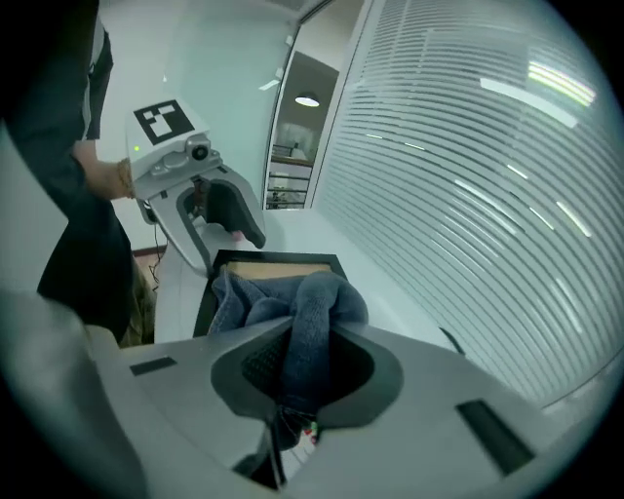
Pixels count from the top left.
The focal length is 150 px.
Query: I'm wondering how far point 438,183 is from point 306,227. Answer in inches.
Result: roughly 12.6 in
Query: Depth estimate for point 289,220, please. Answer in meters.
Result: Point 289,220 sits about 0.277 m away.
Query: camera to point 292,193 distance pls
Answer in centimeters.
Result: Its depth is about 234.8 cm.
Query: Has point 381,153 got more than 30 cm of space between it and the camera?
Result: yes
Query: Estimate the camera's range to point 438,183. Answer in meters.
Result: About 0.260 m.
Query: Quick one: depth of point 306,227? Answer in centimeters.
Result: Approximately 27.6 cm.
